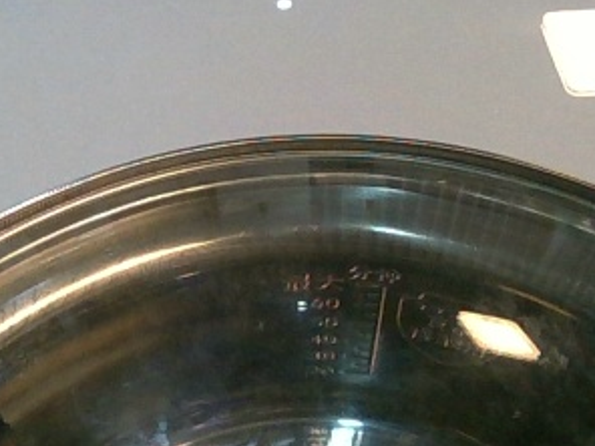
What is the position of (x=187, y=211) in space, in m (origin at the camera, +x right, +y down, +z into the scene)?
(-0.025, -0.002, 0.179)

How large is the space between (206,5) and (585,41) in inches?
8.24

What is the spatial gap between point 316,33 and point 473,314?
29.2 centimetres

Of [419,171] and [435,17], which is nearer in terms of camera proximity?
[419,171]

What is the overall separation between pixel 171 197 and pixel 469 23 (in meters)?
0.32

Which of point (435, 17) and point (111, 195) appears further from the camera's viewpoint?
point (435, 17)

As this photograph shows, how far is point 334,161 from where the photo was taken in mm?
188

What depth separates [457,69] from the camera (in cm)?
42.7

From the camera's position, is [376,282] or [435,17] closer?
[376,282]

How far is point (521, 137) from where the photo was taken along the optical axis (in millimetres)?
395

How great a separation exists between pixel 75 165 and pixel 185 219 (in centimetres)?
22.3

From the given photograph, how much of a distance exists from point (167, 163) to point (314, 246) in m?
0.04

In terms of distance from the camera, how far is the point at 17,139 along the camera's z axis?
39.7 cm

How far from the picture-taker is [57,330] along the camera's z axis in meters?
0.17

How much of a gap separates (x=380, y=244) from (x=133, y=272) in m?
0.06

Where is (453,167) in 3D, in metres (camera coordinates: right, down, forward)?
(0.036, -0.013, 0.188)

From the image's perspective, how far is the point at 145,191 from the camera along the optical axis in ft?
0.58

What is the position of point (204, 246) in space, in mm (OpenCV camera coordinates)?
(-21, 5, 179)

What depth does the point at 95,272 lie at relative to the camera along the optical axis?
0.17m

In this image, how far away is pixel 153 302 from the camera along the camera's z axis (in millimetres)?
178

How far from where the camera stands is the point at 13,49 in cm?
44.1
